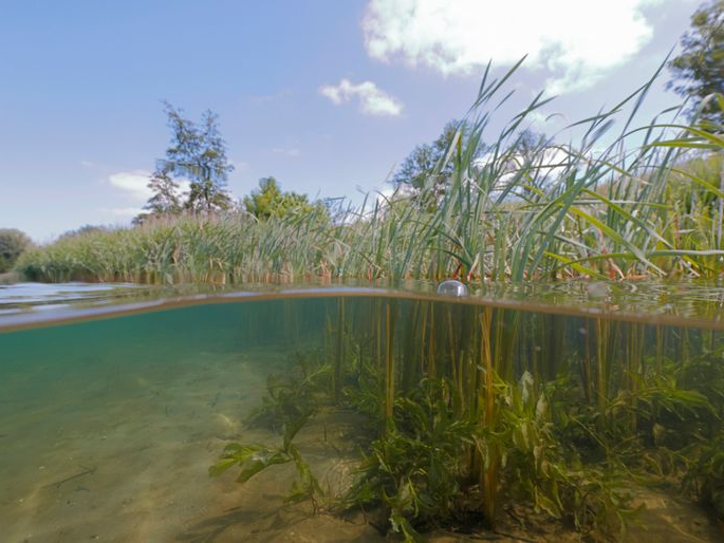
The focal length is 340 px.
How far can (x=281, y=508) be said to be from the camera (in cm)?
218

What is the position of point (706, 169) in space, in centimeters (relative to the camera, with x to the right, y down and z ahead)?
(464, -137, 440)

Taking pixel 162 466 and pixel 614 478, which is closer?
pixel 614 478

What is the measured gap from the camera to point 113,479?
8.50ft

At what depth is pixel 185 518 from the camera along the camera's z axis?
2.17 meters

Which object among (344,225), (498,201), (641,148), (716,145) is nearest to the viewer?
(716,145)

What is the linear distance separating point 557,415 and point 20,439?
459 cm

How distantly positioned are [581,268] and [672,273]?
1418mm

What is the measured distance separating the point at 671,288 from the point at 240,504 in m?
3.34

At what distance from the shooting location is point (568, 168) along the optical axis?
247cm

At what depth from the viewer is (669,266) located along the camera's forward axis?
3104 mm

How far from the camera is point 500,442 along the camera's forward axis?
1.64 meters

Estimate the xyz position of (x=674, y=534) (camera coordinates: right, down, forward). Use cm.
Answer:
(160, 134, 167)

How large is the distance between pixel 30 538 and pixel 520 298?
333cm

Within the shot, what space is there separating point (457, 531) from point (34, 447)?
3.72 metres

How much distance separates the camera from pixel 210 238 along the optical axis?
701 centimetres

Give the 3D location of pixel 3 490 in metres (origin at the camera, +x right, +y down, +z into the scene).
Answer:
(-2.58, 1.58, 2.48)

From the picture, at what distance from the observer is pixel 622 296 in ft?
7.04

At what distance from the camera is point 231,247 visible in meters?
6.43

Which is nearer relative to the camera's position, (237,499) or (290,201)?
(237,499)

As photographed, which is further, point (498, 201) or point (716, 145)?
point (498, 201)

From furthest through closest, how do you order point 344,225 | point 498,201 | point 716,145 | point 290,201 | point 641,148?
point 290,201 → point 344,225 → point 498,201 → point 641,148 → point 716,145

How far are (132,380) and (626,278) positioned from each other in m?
5.81
